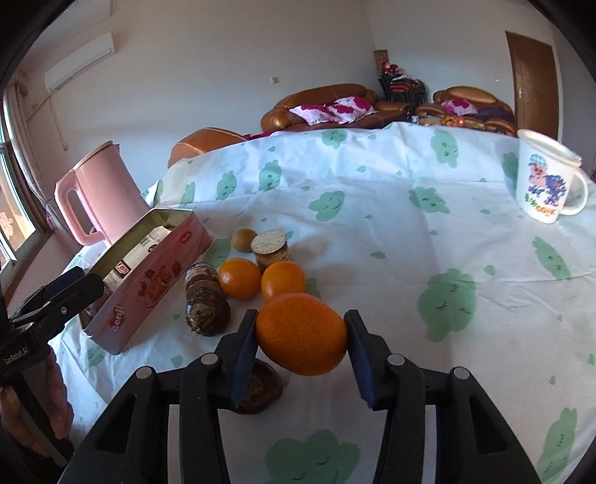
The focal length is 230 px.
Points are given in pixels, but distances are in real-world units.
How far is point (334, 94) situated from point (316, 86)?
325mm

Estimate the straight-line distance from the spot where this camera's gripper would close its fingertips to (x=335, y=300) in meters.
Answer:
0.050

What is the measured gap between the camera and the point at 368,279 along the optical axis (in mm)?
178

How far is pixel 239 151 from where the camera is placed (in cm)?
40.2

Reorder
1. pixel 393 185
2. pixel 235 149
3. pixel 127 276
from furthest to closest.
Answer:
1. pixel 235 149
2. pixel 393 185
3. pixel 127 276

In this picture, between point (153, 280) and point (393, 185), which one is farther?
point (393, 185)

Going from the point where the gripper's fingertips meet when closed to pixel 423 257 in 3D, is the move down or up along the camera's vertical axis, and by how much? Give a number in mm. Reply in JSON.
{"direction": "up", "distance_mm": 36}

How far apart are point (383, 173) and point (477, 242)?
0.583ft

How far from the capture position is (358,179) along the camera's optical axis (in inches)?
12.36

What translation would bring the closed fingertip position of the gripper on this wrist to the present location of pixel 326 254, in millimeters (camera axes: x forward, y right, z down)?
(84, 23, -39)

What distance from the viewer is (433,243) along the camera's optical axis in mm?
187

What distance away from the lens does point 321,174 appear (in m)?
0.341

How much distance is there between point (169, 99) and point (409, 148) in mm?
2511

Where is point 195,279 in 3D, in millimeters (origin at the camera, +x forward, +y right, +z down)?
(184, -92, 20)

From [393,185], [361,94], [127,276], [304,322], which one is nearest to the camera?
[304,322]

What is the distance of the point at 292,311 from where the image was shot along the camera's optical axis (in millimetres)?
98

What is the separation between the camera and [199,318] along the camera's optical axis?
0.159m

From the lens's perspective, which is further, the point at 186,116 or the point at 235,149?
the point at 186,116

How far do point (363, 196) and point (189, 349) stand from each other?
0.259m

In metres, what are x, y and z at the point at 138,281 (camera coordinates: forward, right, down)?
(0.198, -0.173, 0.026)

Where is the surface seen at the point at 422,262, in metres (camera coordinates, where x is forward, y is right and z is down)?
(0.175, 0.103, 0.005)

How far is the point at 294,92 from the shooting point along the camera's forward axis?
97.34 inches

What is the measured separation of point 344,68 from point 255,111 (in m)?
1.807

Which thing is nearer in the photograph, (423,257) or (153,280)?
(423,257)

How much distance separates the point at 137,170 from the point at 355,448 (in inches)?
102.55

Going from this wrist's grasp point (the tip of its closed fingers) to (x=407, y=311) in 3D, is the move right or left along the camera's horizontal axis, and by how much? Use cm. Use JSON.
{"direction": "right", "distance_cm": 7.5}

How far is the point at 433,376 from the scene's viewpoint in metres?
0.064
